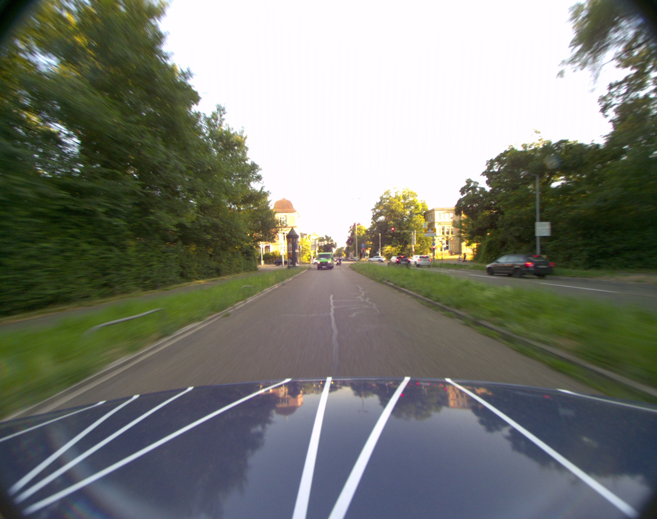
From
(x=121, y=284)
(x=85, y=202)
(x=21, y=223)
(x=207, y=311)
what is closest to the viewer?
(x=207, y=311)

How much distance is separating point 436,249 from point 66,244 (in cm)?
7898

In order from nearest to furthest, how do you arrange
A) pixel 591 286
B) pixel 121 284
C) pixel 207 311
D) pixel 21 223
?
pixel 207 311, pixel 21 223, pixel 121 284, pixel 591 286

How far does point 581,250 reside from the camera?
57.1ft

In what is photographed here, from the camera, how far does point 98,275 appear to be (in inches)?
329

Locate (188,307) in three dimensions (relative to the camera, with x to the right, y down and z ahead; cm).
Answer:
(-371, 118, 605)

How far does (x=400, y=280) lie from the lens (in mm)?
12121

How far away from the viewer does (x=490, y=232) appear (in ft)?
103

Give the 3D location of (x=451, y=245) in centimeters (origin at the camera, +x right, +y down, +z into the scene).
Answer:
(3918, -524, 7432)

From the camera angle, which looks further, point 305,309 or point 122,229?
point 122,229

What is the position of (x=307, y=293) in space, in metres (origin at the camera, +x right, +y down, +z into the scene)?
(-1.08, 1.47, 11.00)

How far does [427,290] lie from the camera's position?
8790mm

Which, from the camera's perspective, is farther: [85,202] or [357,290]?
[357,290]

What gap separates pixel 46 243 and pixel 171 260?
5109mm

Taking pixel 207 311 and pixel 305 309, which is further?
pixel 305 309

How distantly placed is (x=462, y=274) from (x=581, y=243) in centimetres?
807

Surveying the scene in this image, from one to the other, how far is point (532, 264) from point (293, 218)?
5915 cm

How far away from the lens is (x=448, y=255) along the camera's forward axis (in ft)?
223

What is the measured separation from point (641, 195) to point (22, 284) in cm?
2636

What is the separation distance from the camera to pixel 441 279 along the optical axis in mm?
10749

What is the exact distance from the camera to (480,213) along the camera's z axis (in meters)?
24.6

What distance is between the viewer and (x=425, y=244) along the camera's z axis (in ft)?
215

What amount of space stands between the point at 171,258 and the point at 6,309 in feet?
20.5
